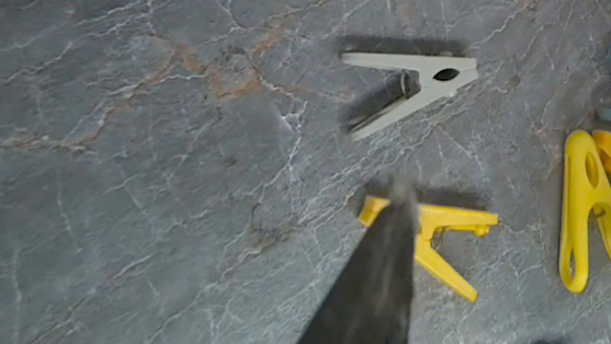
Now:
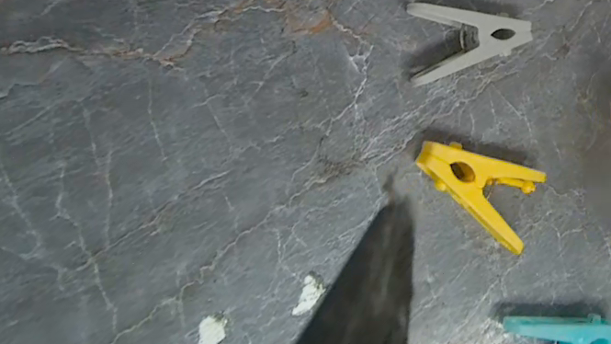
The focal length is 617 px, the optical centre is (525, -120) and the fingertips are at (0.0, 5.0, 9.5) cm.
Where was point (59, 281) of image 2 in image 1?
out of view
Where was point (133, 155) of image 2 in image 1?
[43, 252]
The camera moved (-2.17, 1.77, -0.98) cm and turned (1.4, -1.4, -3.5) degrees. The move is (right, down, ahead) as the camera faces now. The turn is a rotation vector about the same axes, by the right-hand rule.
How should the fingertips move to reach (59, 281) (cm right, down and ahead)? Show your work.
In image 1: out of view, so can't triangulate
Estimated depth ≈ 17.6 cm
Right of the camera ≈ -13.4 cm
Down from the camera ≈ 10.8 cm
Offset = (right, down, depth) - fingertips = (-13.4, 10.8, 17.6) - (0.0, 5.0, 9.5) = (-13.4, 5.8, 8.1) cm
Would closing now pinch that exact spot? no
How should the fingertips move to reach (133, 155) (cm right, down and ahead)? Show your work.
In image 1: (43, 252)
Lens distortion: small
With the camera's turn undone = (43, 252) rotated by (-1.4, 1.4, 3.5) degrees = (38, 236)
Parallax in x = 38 - 133 = -95 px
Pixels from centre = 38 - 525 = -487 px
Depth = (focal length * move right - pixels from centre * move ahead) / parallax = (617 * (-2.17) - (-487) * (-0.98)) / (-95) = (-1338.89 - 477.26) / (-95) = -1816.15 / (-95) = 19.1 cm
Right of the camera ≈ -12.2 cm
Down from the camera ≈ 8.0 cm
Offset = (right, down, depth) - fingertips = (-12.2, 8.0, 19.1) - (0.0, 5.0, 9.5) = (-12.2, 3.0, 9.6) cm
Would closing now pinch that exact spot? no
